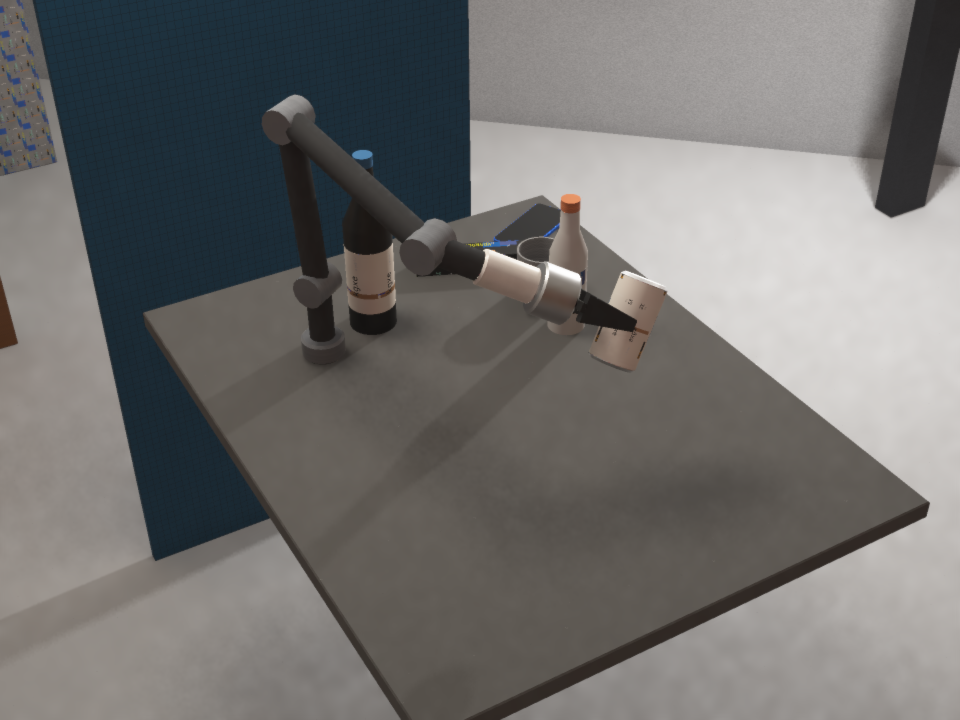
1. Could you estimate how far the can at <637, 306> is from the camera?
1.69 metres
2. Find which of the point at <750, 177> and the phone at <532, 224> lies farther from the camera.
The point at <750, 177>
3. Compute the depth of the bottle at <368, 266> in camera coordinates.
2.01 metres
